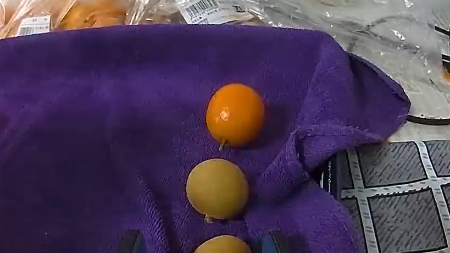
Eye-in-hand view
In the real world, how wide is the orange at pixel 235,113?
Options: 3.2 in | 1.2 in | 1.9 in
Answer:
1.2 in
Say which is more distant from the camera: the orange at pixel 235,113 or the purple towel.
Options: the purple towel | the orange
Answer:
the purple towel
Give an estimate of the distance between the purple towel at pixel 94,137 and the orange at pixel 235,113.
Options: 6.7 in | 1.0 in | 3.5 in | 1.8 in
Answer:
3.5 in
